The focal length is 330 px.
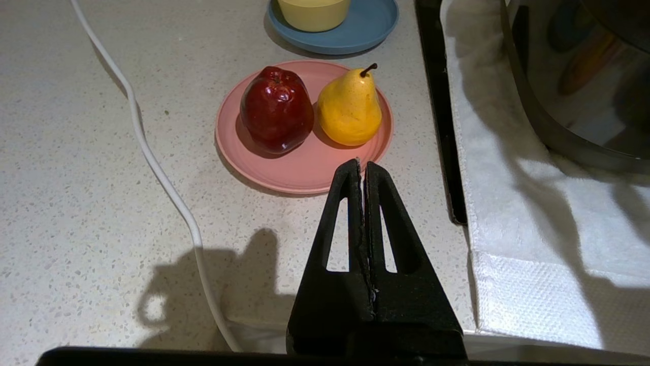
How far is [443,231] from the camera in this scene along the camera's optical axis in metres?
0.31

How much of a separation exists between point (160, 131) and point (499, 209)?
0.36m

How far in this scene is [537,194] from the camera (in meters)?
0.33

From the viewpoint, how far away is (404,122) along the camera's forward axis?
0.38m

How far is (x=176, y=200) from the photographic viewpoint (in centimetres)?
31.6

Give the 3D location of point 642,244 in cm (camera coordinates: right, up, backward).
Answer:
(29.2, -5.0, -29.9)

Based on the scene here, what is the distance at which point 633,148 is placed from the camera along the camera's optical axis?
296 millimetres

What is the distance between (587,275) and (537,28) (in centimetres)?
24.1

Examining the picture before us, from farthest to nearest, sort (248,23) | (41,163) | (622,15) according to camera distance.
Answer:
1. (248,23)
2. (41,163)
3. (622,15)

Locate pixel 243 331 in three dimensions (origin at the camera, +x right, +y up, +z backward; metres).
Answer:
(-0.065, -0.113, -0.261)

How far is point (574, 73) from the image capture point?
286 millimetres

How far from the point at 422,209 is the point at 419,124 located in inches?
4.33

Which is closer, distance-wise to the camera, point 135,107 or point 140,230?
point 140,230

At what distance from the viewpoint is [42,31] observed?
0.45m

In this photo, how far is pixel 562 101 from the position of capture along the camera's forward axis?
30.3 cm

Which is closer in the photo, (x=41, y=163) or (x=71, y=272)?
(x=71, y=272)

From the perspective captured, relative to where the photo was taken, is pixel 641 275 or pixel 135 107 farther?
pixel 135 107

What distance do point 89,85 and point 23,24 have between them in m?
0.17

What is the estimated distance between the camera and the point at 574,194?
33.0cm

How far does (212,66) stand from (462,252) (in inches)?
14.29

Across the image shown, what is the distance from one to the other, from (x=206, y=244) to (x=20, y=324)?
150 millimetres

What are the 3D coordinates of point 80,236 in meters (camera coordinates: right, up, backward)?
(-0.221, -0.042, -0.296)

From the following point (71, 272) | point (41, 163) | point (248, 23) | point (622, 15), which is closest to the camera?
point (622, 15)
